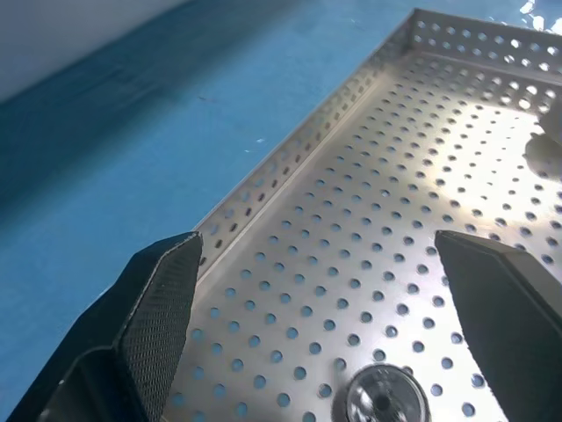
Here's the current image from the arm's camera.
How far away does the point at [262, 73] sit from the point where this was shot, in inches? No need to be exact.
14
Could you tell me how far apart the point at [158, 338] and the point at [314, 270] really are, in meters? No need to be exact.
0.15
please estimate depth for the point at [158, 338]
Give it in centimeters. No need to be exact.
7
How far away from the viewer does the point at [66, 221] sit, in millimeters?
250
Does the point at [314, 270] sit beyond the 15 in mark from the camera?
no
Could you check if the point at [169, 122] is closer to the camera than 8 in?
no
